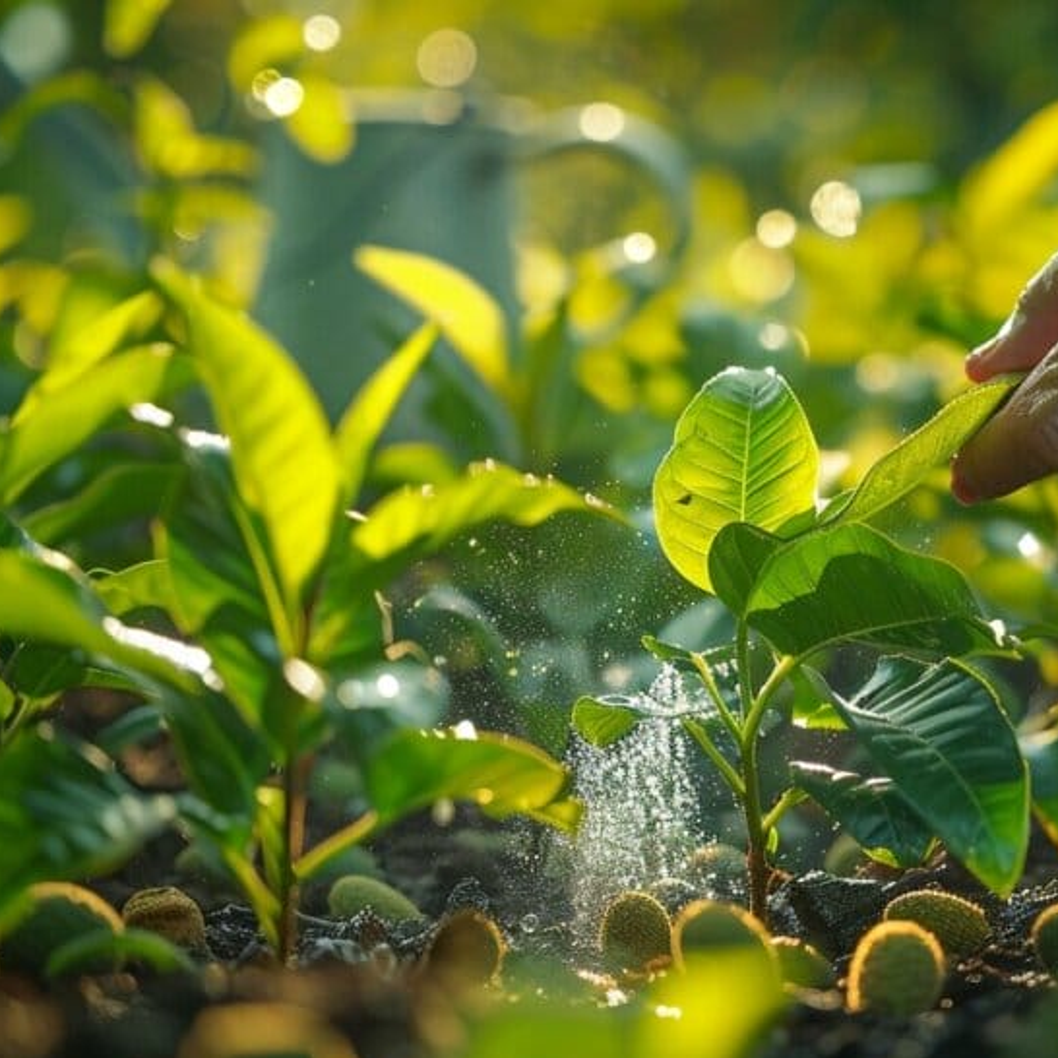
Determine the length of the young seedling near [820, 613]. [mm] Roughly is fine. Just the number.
188
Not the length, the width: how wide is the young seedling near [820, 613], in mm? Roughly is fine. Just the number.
129
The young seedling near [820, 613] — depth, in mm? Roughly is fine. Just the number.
863
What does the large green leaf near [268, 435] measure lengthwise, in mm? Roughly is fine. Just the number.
114
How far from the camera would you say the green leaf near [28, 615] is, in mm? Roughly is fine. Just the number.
713
